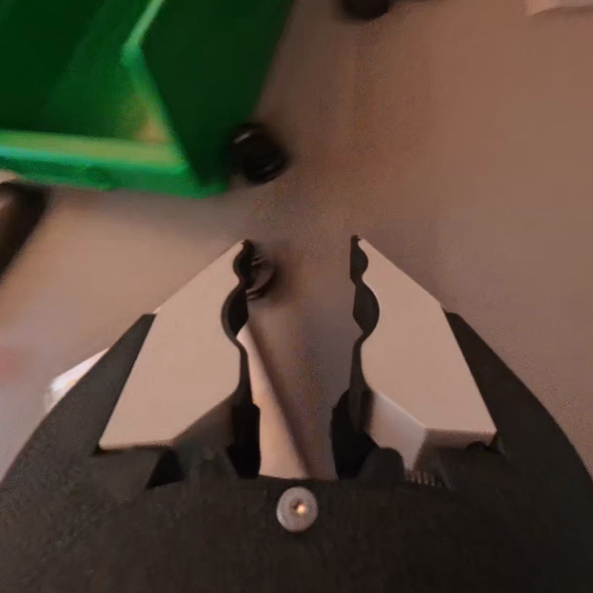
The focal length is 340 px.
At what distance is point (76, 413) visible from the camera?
0.230 feet

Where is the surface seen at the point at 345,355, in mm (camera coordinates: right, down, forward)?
(24, 28, 170)

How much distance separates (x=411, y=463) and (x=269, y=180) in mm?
180

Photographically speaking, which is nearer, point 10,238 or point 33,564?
point 33,564

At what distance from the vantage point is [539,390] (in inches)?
5.80

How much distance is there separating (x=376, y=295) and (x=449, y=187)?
11.9 cm

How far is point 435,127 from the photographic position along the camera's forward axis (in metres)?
0.193

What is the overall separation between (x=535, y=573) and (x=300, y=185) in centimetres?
19.1

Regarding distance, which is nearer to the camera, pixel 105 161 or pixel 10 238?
pixel 105 161

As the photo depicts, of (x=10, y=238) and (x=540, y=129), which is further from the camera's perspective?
(x=10, y=238)

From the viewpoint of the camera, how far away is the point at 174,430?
0.067 meters

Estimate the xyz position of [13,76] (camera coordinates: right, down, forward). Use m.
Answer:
(-0.211, -0.166, 0.248)

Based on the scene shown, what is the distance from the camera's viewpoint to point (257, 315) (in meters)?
0.186

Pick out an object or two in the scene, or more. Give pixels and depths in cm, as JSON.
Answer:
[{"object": "green bin", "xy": [55, 23], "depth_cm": 26.6}]

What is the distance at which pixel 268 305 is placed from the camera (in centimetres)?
18.6

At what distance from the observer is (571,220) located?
0.162 meters

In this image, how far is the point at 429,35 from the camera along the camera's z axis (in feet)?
0.698
